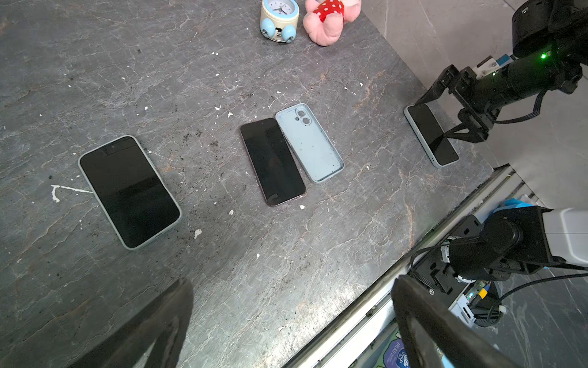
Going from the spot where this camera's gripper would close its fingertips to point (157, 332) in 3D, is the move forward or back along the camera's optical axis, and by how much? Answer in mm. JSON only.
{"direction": "back", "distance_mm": 21}

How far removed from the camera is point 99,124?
0.314 m

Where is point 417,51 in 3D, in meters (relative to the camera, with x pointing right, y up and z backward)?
(0.351, 0.323, -0.580)

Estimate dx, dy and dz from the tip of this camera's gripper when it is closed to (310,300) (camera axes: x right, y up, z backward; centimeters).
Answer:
(2.4, -11.6, -19.8)

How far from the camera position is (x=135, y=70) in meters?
0.363

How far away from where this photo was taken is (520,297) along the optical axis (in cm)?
36.8

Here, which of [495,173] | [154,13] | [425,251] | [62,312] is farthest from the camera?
[495,173]

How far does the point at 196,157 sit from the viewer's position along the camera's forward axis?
331 mm

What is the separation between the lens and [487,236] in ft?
0.939

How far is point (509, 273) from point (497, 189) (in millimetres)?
243

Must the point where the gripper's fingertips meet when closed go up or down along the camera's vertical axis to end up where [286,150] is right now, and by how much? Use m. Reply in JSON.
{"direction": "up", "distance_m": 0.091}

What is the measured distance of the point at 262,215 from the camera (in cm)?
32.2

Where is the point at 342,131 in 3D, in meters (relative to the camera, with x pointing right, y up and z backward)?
(0.100, 0.083, -0.423)

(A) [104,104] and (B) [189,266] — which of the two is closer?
(B) [189,266]

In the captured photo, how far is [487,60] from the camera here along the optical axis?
1.317 feet

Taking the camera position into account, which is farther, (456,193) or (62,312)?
(456,193)

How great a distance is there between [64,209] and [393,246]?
480mm

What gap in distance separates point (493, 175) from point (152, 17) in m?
0.820

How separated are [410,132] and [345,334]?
15.71 inches

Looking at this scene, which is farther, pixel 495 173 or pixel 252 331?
pixel 495 173

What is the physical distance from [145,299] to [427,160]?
53.7 cm

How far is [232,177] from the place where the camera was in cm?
33.3

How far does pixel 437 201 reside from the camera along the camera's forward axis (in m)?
0.412

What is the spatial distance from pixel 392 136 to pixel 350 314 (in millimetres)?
335

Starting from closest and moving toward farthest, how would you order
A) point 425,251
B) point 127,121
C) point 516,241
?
point 516,241
point 127,121
point 425,251

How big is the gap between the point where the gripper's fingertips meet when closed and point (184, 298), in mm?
47

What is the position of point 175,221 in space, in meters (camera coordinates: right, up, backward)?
(-0.161, -0.060, -0.280)
